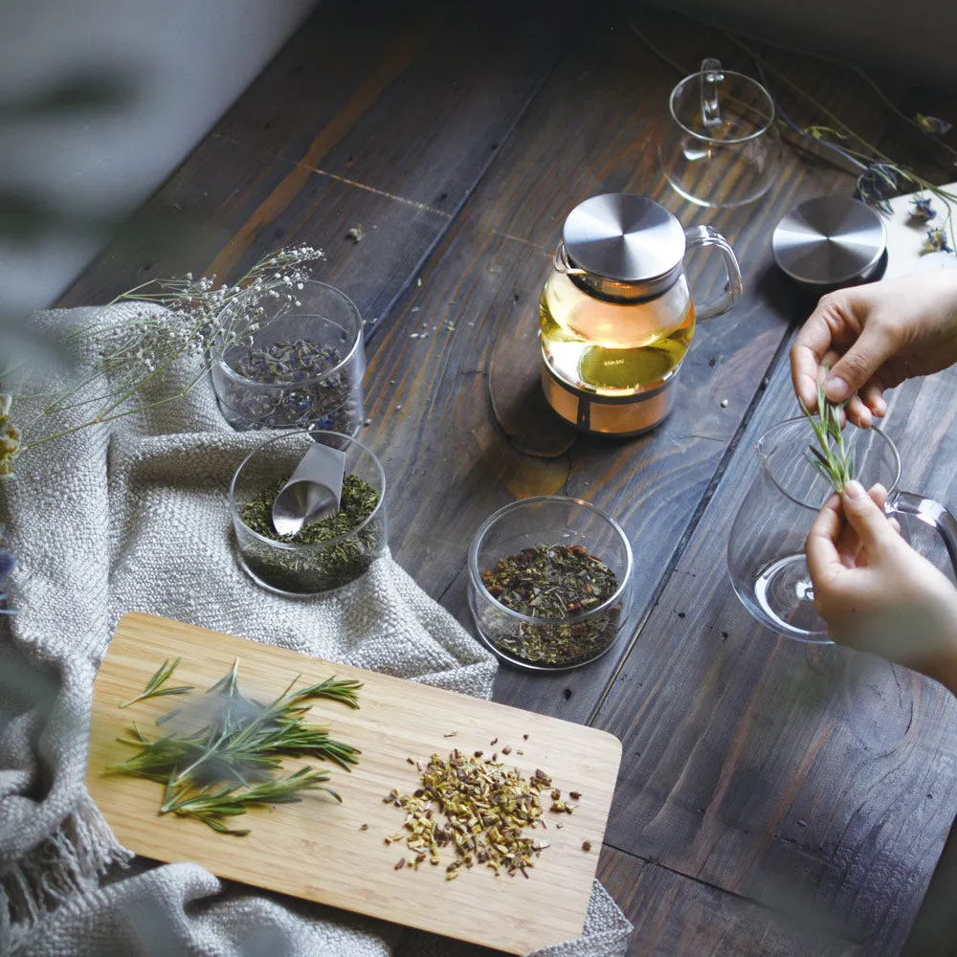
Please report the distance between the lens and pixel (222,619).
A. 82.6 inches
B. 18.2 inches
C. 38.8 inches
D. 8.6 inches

C

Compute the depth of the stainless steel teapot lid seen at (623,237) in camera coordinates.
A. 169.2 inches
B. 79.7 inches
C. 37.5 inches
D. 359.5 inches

C

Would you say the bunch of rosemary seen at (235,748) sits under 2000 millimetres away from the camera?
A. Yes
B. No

A

